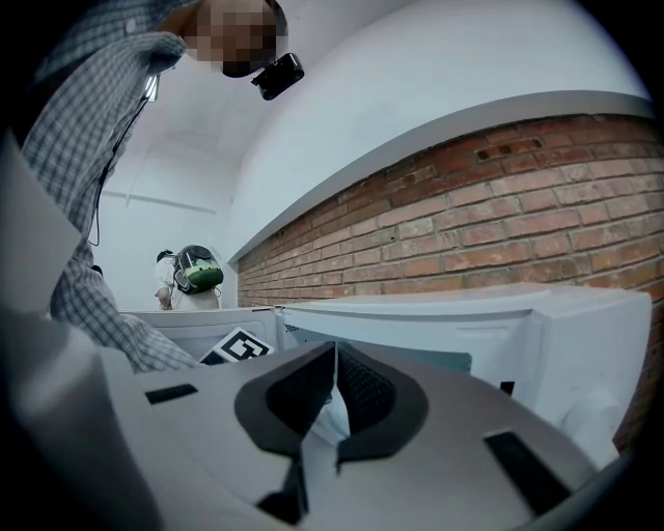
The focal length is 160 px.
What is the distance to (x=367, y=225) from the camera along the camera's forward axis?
1.845ft

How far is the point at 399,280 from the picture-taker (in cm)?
46.0

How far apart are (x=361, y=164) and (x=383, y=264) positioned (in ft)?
1.137

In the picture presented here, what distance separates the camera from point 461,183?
345 millimetres

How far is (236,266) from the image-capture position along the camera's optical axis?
6.534ft

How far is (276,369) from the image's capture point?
0.208 feet

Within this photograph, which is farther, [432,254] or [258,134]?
[258,134]

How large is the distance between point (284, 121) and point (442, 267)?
4.957ft

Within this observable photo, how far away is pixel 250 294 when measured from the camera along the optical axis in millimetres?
1479

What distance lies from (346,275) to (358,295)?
9.6 centimetres

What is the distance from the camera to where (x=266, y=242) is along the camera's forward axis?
1.263 metres

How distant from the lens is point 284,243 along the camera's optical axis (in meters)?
1.012

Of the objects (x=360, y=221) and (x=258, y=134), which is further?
(x=258, y=134)

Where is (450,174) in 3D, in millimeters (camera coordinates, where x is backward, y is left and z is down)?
(-365, -345, -262)

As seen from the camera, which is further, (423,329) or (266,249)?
(266,249)

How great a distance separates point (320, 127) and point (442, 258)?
2.580 feet

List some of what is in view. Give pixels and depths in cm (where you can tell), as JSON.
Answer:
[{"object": "green helmet", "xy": [196, 272]}, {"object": "microwave", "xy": [467, 320], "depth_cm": 9.6}]

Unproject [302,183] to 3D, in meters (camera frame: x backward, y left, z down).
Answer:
(-0.662, 0.143, -0.366)
